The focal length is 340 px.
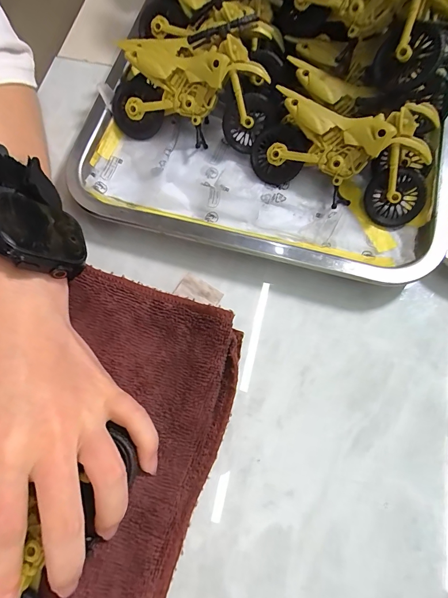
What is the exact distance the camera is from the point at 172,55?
0.237 m

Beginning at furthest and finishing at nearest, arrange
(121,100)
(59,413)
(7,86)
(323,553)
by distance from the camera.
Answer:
(121,100) > (7,86) > (323,553) > (59,413)

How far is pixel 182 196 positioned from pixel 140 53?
0.101m

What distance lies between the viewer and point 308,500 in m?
0.195

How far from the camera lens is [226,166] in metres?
0.257

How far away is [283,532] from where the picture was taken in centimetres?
19.0

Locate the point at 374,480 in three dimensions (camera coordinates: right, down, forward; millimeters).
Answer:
(88, 106, 199)

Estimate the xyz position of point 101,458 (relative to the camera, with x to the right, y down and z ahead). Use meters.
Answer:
(-0.059, 0.076, 0.163)

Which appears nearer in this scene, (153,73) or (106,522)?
(106,522)

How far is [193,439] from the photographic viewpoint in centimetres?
19.1

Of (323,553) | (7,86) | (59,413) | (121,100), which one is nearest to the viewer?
(59,413)

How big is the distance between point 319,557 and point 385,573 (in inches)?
1.44

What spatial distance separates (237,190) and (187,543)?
224 millimetres

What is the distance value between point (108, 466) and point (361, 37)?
0.313 metres

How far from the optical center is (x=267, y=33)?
24.0cm

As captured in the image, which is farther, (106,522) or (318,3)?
(318,3)

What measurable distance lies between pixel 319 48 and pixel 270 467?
0.931 ft

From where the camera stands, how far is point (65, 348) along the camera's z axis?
0.185m

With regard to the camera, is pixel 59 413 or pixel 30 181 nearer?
pixel 59 413

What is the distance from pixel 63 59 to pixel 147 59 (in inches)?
4.55

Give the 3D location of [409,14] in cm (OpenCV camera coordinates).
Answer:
(11.5, -17.6, 21.0)

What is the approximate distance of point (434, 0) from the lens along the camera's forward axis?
0.726ft

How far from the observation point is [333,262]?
21.6cm
